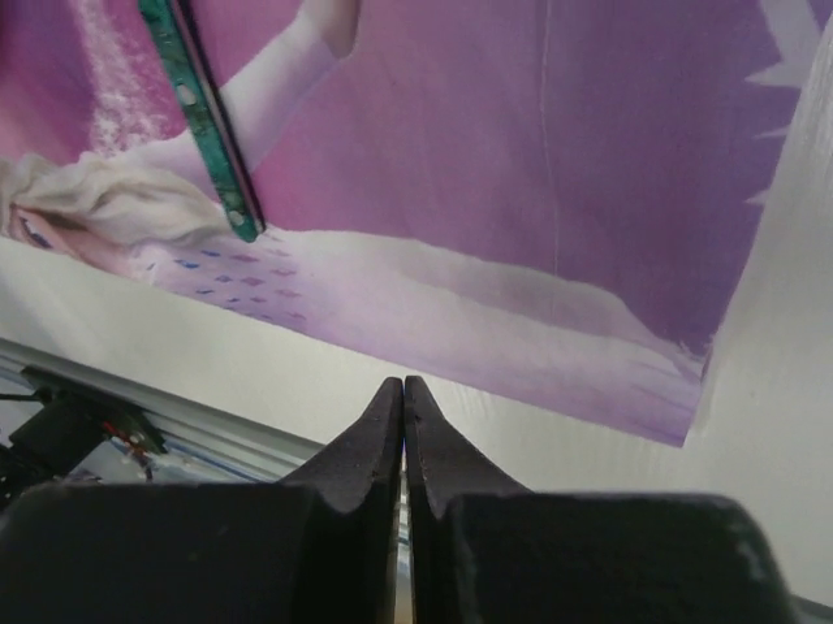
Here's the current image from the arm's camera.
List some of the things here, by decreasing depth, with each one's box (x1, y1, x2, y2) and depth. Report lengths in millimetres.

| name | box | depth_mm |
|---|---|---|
| green strip | [139, 0, 263, 242] | 150 |
| purple cloth | [0, 0, 833, 443] | 111 |

